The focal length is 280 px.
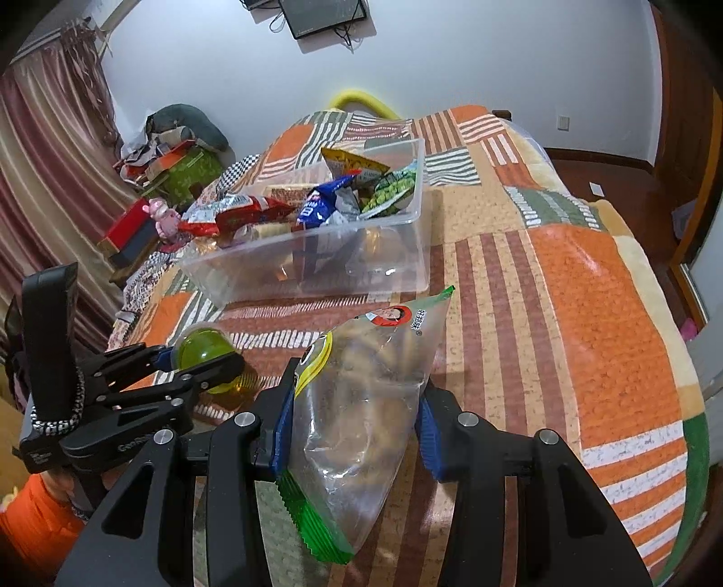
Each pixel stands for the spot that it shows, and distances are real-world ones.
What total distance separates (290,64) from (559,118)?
1.574 metres

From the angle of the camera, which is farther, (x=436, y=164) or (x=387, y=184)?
(x=436, y=164)

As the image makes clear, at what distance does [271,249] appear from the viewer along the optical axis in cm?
21.1

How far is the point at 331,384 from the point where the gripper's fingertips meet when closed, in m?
0.048

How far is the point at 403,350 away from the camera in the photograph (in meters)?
0.091

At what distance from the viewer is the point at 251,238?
226 mm

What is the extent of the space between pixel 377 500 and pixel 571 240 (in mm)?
236

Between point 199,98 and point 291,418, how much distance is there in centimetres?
200.0

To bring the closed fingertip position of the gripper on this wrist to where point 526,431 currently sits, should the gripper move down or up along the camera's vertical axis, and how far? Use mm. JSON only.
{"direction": "down", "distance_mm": 34}

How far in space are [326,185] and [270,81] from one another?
1567mm

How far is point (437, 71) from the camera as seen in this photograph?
104.5cm

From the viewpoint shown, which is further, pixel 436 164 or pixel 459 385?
pixel 436 164

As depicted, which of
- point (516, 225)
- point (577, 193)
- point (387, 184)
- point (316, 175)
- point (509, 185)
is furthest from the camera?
point (577, 193)

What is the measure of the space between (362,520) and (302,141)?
0.841 m

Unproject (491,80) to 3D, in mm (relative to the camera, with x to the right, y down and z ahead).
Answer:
(738, -1175, 1009)

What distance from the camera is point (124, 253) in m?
0.871

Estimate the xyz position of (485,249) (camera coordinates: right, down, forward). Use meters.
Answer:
(0.109, -0.042, 0.213)

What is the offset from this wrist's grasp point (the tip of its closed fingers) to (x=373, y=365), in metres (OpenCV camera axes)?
(0.005, -0.016, -0.043)

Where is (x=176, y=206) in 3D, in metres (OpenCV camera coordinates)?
(-1.114, -0.589, 1.424)

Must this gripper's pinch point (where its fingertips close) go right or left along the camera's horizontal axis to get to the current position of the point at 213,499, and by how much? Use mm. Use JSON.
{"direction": "left", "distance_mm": 32}

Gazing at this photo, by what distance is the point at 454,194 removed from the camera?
10.93 inches

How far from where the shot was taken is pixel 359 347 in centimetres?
9.0

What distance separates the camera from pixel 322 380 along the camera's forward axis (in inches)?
3.27

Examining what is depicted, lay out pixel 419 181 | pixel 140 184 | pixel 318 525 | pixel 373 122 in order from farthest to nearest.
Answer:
pixel 140 184, pixel 373 122, pixel 419 181, pixel 318 525

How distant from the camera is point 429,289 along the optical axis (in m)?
0.211

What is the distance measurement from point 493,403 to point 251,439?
12.9 cm

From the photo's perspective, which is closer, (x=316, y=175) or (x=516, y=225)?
(x=516, y=225)
